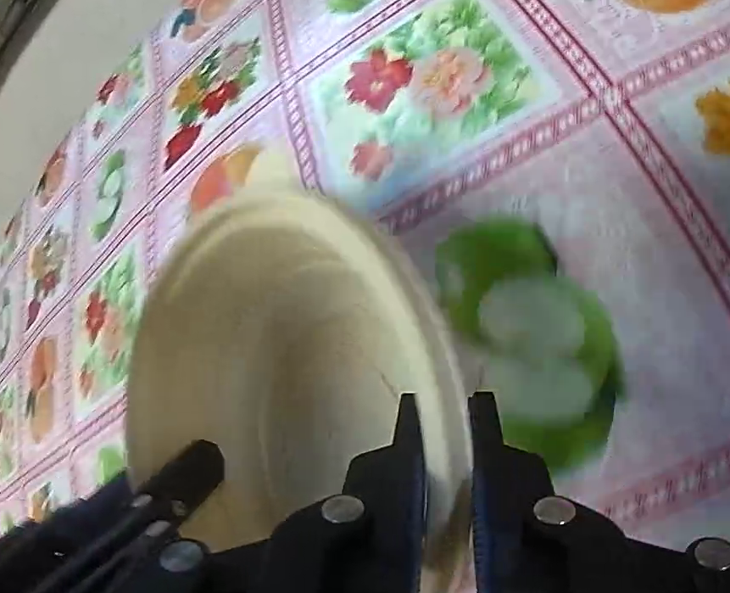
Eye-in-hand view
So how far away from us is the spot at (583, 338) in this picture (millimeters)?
142 millimeters
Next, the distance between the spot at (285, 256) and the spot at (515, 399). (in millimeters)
84 millimeters
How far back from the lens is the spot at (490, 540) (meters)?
0.074 meters
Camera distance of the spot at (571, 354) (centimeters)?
14.3 centimeters
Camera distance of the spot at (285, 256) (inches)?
6.5 inches
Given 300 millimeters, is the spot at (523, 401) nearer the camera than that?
yes
